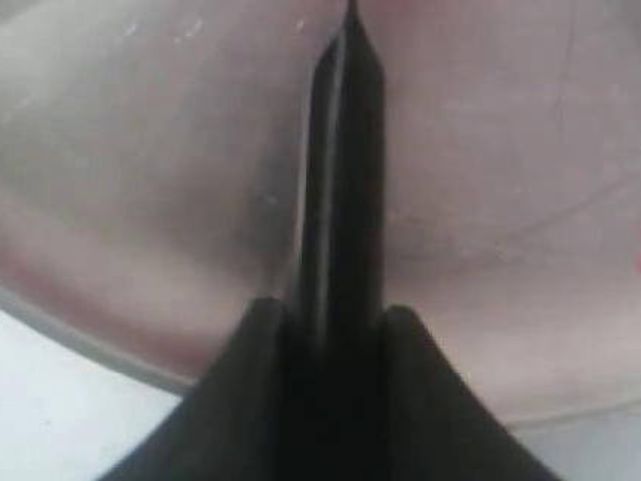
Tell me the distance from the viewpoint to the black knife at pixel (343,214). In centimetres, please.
About 11.8 centimetres from the camera.
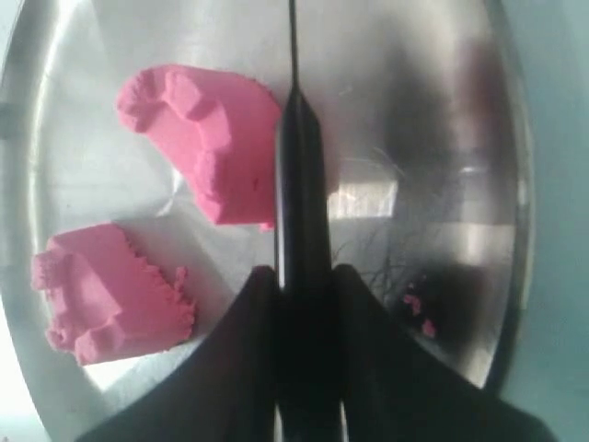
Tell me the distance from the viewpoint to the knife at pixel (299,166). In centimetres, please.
About 11.3 centimetres from the camera.
